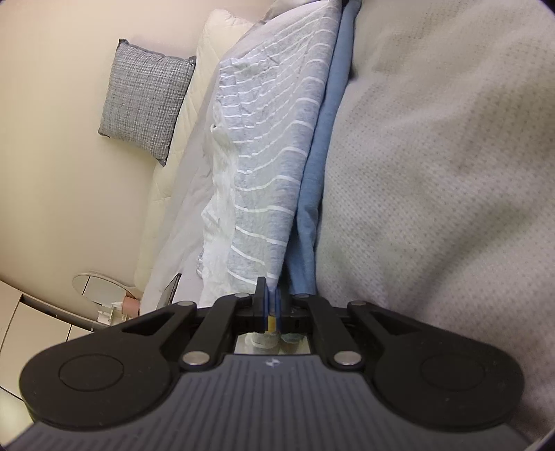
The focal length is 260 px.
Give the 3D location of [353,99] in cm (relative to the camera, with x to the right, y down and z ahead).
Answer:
(4.4, -6.7, 12.4)

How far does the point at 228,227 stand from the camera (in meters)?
0.281

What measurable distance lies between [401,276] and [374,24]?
15.1cm

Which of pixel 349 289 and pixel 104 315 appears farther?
pixel 104 315

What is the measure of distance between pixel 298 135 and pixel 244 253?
102 mm

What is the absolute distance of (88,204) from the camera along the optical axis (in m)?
1.130

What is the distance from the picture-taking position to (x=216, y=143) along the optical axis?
33.9cm

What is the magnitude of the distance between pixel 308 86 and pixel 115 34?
1.091m

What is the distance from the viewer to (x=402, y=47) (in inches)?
3.66

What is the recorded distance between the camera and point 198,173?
59.5 cm

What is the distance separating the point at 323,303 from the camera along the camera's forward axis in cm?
9.6

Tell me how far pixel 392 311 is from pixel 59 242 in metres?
1.864

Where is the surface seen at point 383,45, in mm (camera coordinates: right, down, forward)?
(61, -99, 109)

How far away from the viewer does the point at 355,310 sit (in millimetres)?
86

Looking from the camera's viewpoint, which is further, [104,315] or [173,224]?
[104,315]

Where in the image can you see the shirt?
[274, 139]

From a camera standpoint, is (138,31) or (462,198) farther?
(138,31)

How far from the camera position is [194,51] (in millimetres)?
790
